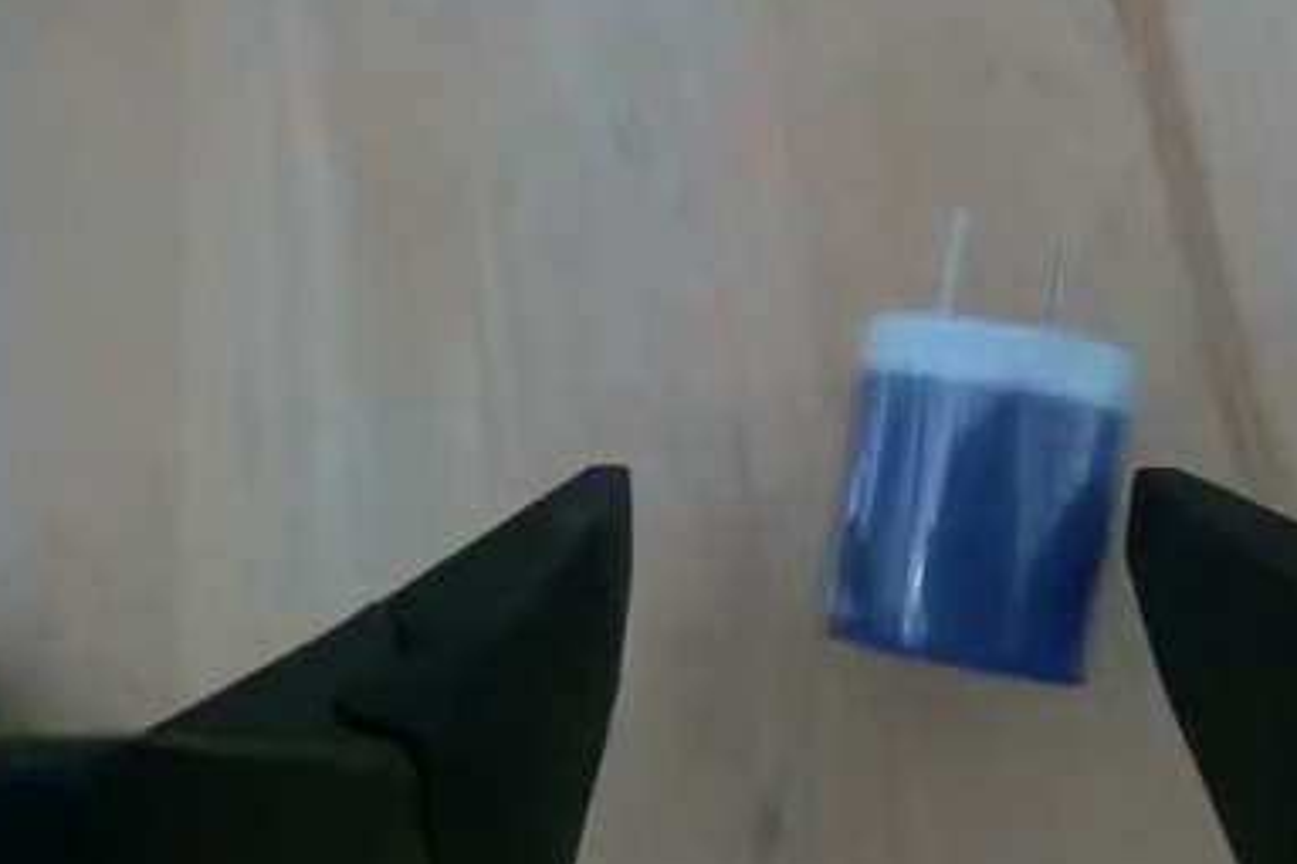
width of the purple plug-like roll in scene - 3 cm
camera depth of the purple plug-like roll - 11 cm
